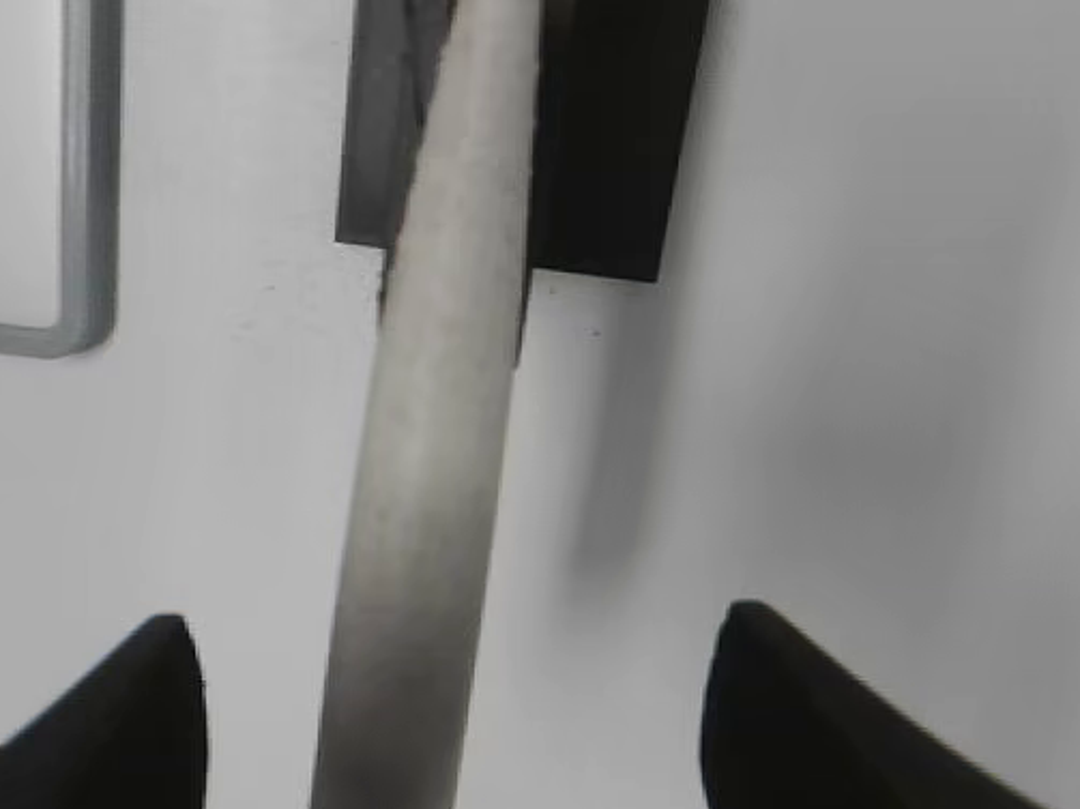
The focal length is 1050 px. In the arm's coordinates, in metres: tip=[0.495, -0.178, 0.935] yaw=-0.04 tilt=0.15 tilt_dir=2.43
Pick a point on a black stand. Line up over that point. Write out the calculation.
Black stand: pixel (615, 129)
Spot straight below the gripper: (464, 662)
Gap right in the picture ≈ 0.021 m
Gap up in the picture ≈ 0.060 m
Picture right, in the arm's axes = (cos(yaw), sin(yaw)) = (cos(-0.04), sin(-0.04)) = (0.999, -0.040)
Picture up, in the arm's axes = (-sin(yaw), cos(yaw)) = (0.040, 0.999)
Move = gap right * picture right + gap up * picture up = 0.021 * (0.999, -0.040) + 0.060 * (0.040, 0.999) = (0.023, 0.059) m
New position = tip + move = (0.495, -0.178) + (0.023, 0.059) = (0.518, -0.119) m
Distance to move = sqrt(0.023^2 + 0.059^2) = 0.063 m
Lined up already (within 0.02 m)? 0.063 >= 0.02, so no
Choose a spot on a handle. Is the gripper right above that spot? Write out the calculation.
Handle: pixel (421, 496)
Spot straight below the gripper: (464, 662)
Gap right in the picture ≈ -0.005 m
Gap up in the picture ≈ 0.021 m
Picture right, in the arm's axes = (cos(yaw), sin(yaw)) = (cos(-0.04), sin(-0.04)) = (0.999, -0.040)
Picture up, in the arm's axes = (-sin(yaw), cos(yaw)) = (0.040, 0.999)
Move = gap right * picture right + gap up * picture up = -0.005 * (0.999, -0.040) + 0.021 * (0.040, 0.999) = (-0.004, 0.021) m
New position = tip + move = (0.495, -0.178) + (-0.004, 0.021) = (0.491, -0.157) m
Distance to move = sqrt((-0.004)^2 + 0.021^2) = 0.021 m
Lined up (within 0.02 m)? 0.021 >= 0.02, so no
